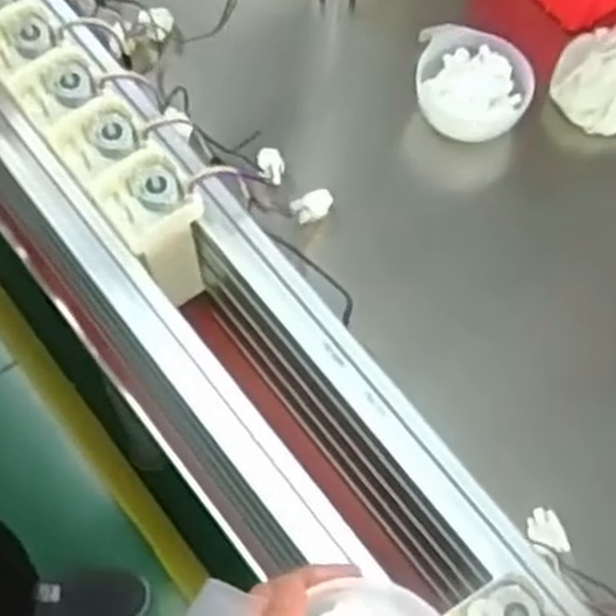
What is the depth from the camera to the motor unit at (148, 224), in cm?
60.7
